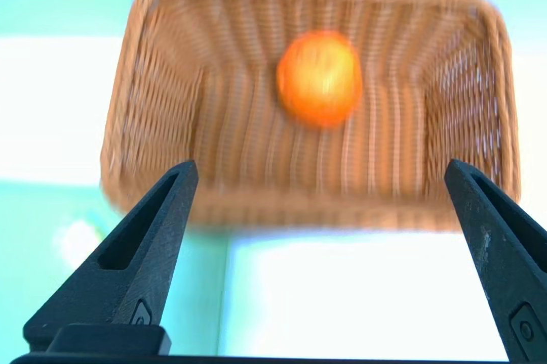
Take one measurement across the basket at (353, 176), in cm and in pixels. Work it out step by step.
Actual size ≈ 30.0 cm
Edge pixels: (108, 115), (515, 115)
Apparent size = 515 - 108 = 407 px
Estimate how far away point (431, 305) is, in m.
0.292
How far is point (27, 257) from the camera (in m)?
0.300
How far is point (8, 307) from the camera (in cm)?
29.0
